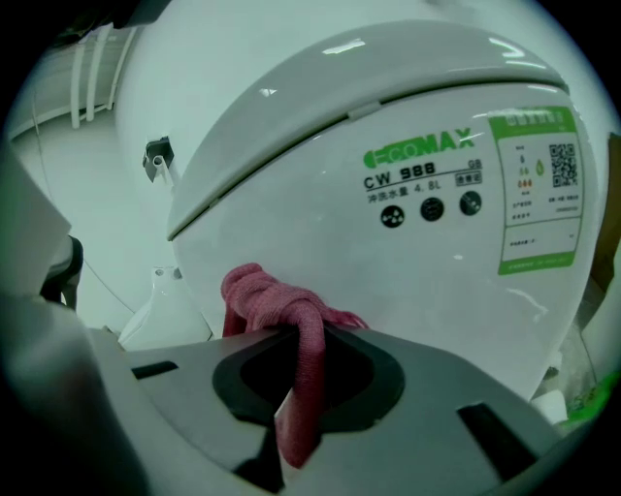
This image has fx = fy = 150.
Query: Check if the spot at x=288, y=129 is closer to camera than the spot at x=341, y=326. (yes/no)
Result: Yes.
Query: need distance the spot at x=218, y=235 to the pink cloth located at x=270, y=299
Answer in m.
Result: 0.063
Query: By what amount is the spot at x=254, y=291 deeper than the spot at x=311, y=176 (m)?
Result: 0.038
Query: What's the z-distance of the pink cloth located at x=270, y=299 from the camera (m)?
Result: 0.099
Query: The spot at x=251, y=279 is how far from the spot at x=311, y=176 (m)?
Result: 0.085
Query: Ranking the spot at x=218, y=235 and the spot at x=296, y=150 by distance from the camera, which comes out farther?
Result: spot at x=218, y=235
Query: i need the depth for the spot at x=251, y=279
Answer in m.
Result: 0.107
